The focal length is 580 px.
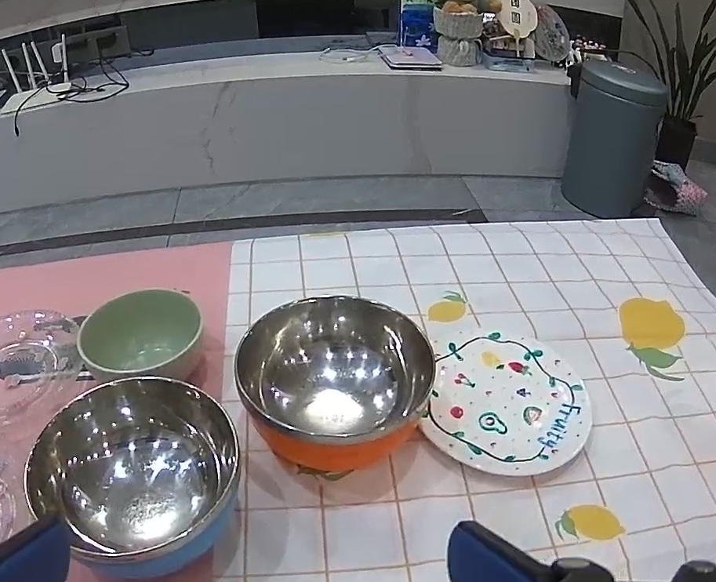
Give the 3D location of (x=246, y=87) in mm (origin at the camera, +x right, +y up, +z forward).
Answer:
(-272, 541, 1467)

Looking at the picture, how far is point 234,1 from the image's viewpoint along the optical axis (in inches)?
62.19

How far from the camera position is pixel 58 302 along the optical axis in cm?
53.6

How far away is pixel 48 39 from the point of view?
1.468 m

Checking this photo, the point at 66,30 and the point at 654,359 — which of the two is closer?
the point at 654,359

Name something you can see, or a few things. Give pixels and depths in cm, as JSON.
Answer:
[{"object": "orange-based steel bowl", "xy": [333, 391], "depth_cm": 40.0}, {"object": "bench", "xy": [686, 438], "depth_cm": 42.3}, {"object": "blue-based steel bowl", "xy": [133, 469], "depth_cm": 33.6}, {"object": "green bowl", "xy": [141, 336], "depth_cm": 45.6}, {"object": "painted plate", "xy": [510, 406], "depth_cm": 43.5}]

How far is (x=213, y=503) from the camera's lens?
316mm

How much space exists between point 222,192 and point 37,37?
76.8cm

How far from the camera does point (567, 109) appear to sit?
1590 millimetres

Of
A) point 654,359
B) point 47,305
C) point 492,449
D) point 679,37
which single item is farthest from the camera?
point 679,37

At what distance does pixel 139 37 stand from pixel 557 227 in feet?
4.726

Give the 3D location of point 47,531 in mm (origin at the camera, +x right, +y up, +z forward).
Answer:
(-66, -51, 106)

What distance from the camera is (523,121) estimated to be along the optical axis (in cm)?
160.6

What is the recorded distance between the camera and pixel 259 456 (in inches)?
15.61

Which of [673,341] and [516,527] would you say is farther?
[673,341]

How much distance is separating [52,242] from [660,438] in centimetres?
145.0

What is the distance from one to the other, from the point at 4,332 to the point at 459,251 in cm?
46.4

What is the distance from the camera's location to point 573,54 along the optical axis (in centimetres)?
162.3
